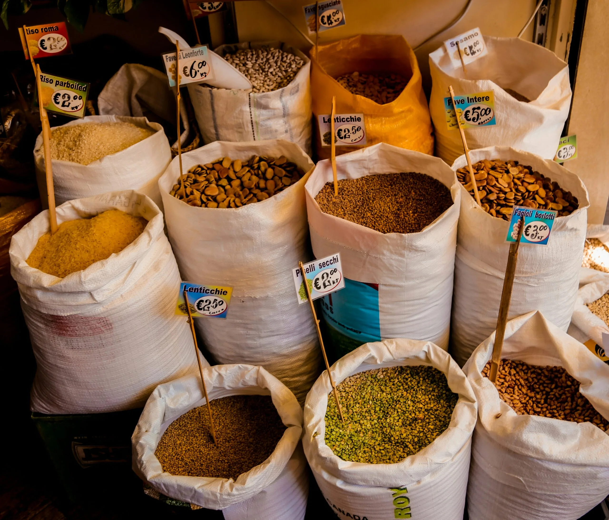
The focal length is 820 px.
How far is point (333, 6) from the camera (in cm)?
236.2
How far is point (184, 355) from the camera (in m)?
2.206
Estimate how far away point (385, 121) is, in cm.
236.1
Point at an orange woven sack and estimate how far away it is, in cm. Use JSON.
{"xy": [377, 116], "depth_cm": 236.2}
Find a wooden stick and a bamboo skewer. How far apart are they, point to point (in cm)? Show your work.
Wooden stick: at (47, 155), depth ≈ 206.6 cm
Bamboo skewer: at (505, 303), depth ≈ 192.2 cm
Gap across the image ≈ 118.5 cm
Depth gap = 206.6 - 192.2 = 14.4 cm
Total distance = √(gap across the image² + depth gap²) = √(118.5² + 14.4²) = 119.4 cm
